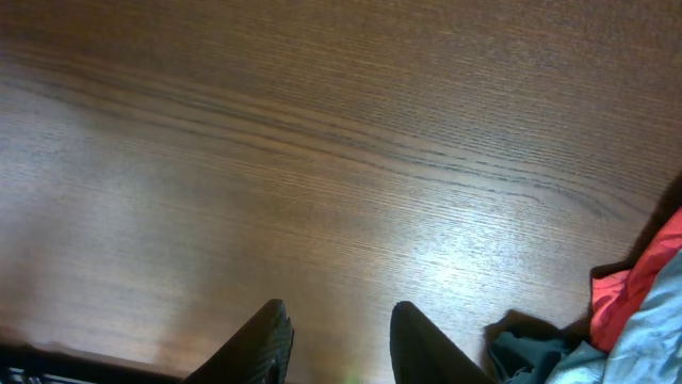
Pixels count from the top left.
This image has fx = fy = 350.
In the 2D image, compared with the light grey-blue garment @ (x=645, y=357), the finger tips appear higher.
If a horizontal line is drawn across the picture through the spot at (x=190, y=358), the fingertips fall above it.
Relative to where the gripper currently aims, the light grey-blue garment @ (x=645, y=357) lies 9.3 inches right and 6.1 inches down.
